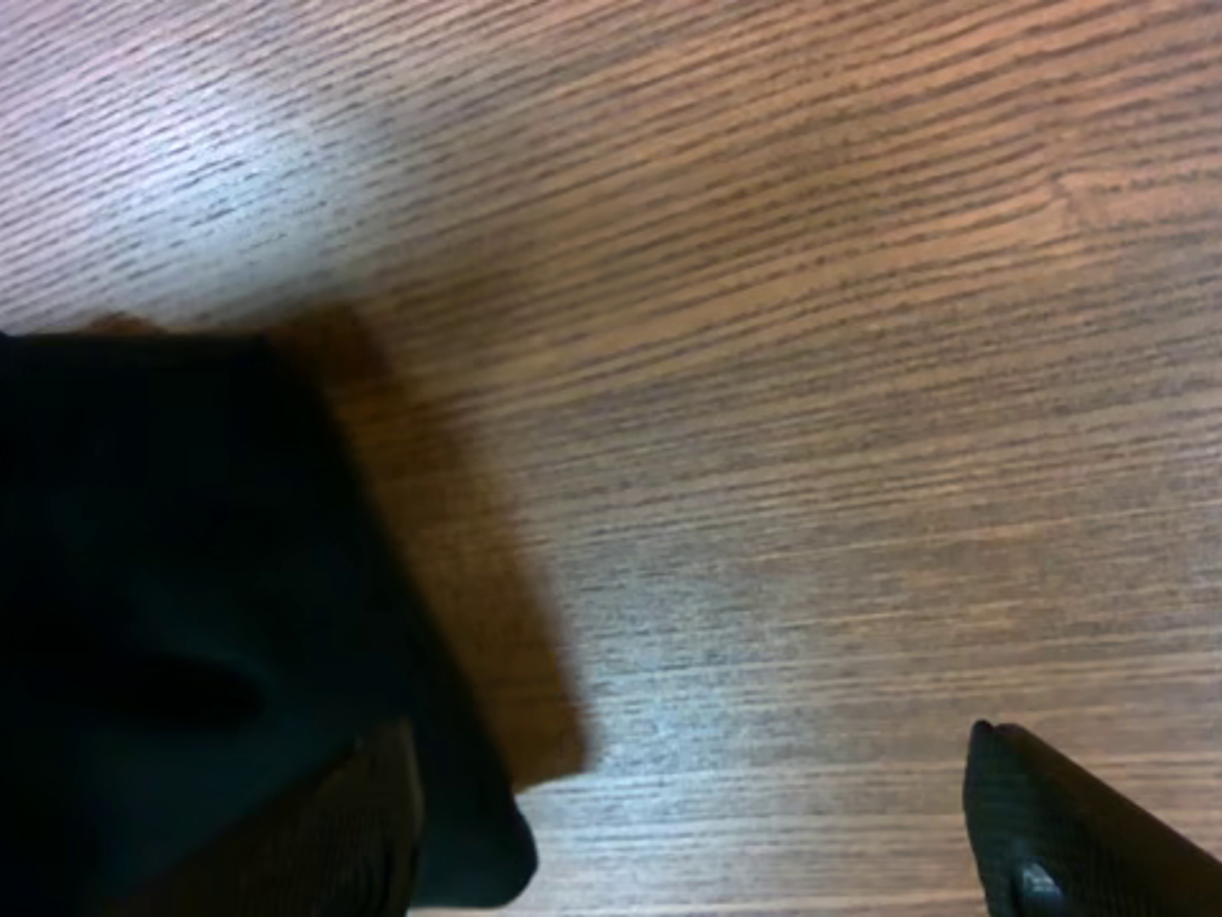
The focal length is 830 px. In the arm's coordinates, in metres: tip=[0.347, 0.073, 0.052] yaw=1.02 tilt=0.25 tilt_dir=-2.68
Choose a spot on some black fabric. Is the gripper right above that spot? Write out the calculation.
Black fabric: pixel (166, 625)
Going straight down, the gripper lands at: (781, 548)
Error right in the picture ≈ -0.107 m
Error up in the picture ≈ -0.012 m
Picture right, in the arm's axes = (cos(yaw), sin(yaw)) = (cos(1.02), sin(1.02)) = (0.523, 0.852)
Picture up, in the arm's axes = (-sin(yaw), cos(yaw)) = (-0.852, 0.523)
Move = error right × picture right + error up × picture up = -0.107 × (0.523, 0.852) + (-0.012) × (-0.852, 0.523) = (-0.046, -0.097) m
New position = tip + move = (0.347, 0.073) + (-0.046, -0.097) = (0.301, -0.024) m
Distance to move = √((-0.046)² + (-0.097)²) = 0.107 m
Lined up (within 0.02 m)? 0.107 ≥ 0.02, so no
